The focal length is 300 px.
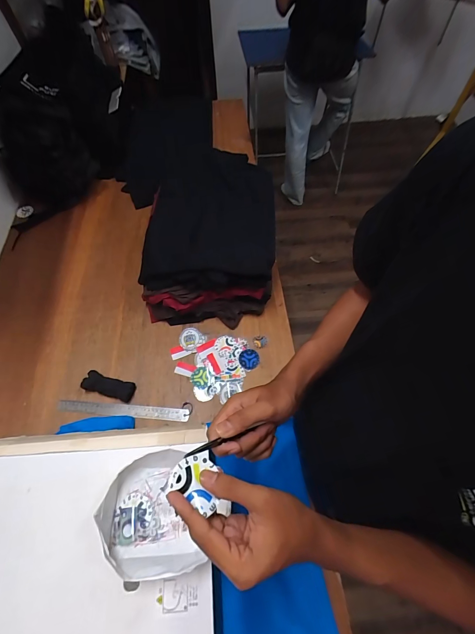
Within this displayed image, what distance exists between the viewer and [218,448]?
1.086ft

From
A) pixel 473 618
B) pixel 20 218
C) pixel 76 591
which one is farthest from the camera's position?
pixel 20 218

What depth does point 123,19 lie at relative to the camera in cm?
151.7

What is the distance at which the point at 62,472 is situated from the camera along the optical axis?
0.524 metres

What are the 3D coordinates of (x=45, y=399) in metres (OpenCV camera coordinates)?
(-0.479, 0.207, 0.750)

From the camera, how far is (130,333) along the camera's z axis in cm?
83.2

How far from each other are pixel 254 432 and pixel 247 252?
598mm

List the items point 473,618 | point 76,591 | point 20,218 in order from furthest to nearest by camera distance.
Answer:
1. point 20,218
2. point 76,591
3. point 473,618

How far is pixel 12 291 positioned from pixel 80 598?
2.710ft

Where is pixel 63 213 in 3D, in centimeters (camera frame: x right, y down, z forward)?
(-61.0, -36.3, 105.0)

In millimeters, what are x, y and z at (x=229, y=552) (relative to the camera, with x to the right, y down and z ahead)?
(-7, 207, 264)

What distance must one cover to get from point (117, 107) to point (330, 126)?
1534 mm

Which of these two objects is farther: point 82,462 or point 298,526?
point 82,462

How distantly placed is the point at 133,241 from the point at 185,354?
17.78 inches

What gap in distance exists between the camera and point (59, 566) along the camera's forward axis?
466 mm

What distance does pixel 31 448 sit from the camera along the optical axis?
54.1 centimetres

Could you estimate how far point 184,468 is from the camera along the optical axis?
302 millimetres

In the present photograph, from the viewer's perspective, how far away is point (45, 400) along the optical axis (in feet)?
2.456

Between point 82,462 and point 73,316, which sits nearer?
point 82,462

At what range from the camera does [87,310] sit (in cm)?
87.2

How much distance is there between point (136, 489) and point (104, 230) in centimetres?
82.0

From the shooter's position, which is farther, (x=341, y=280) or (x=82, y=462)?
(x=341, y=280)

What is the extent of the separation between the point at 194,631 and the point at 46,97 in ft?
4.718
